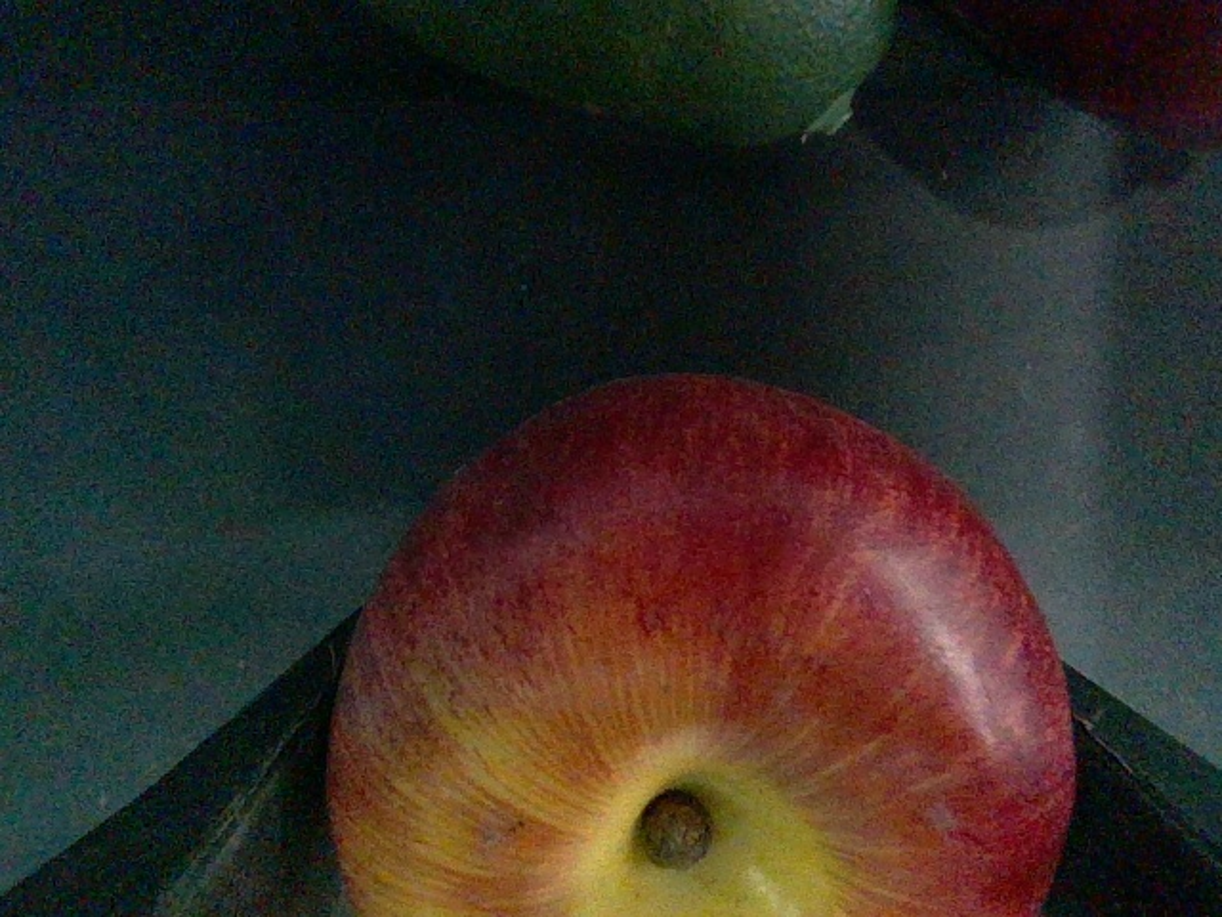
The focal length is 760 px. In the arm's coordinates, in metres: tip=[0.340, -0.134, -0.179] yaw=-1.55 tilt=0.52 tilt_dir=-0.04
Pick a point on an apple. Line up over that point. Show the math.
Apple: at (705, 648)
Where the gripper would land: (671, 638)
Error right in the image ≈ -0.002 m
Error up in the image ≈ 0.008 m
Image right, in the arm's axes = (cos(yaw), sin(yaw)) = (cos(-1.55), sin(-1.55)) = (0.021, -1.000)
Image up, in the arm's axes = (-sin(yaw), cos(yaw)) = (1.000, 0.021)
Move = error right × image right + error up × image up = -0.002 × (0.021, -1.000) + 0.008 × (1.000, 0.021) = (0.008, 0.002) m
Target = tip + move = (0.340, -0.134) + (0.008, 0.002) = (0.348, -0.132) m
Distance to move = √(0.008² + 0.002²) = 0.008 m
Lined up to begin with (within 0.02 m)? 0.008 < 0.02, so yes
